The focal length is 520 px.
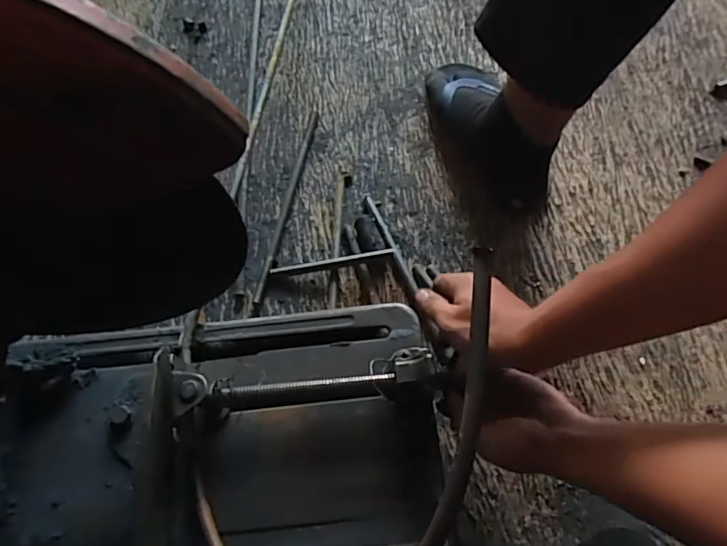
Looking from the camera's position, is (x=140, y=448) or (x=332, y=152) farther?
(x=332, y=152)

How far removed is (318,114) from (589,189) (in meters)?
0.383

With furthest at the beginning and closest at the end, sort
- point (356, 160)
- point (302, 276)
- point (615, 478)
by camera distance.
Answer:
point (356, 160) → point (302, 276) → point (615, 478)

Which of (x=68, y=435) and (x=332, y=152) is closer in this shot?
(x=68, y=435)

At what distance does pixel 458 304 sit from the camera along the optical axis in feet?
1.400

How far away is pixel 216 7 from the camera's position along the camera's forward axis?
2.782ft

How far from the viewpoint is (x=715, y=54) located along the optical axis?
30.26 inches

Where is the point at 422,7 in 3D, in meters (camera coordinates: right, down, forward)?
(0.094, -0.424, 0.824)

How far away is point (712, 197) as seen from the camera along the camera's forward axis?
0.295 metres

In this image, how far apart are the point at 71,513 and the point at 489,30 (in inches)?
23.40

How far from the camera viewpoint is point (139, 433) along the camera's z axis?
1.587ft

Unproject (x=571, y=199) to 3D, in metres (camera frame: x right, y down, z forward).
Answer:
(0.270, -0.096, 0.670)

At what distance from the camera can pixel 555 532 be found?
0.500m

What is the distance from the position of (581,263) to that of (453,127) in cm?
22.9

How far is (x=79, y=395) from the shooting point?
0.506 m

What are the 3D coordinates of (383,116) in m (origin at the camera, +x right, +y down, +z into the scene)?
(0.029, -0.221, 0.729)

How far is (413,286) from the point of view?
615 mm

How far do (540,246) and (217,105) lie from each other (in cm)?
50.2

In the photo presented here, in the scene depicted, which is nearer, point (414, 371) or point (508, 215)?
point (414, 371)

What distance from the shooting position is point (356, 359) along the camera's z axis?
518 millimetres

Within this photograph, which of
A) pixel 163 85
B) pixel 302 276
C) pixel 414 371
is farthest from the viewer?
pixel 302 276

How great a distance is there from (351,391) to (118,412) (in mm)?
220

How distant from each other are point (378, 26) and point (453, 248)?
40.5 cm
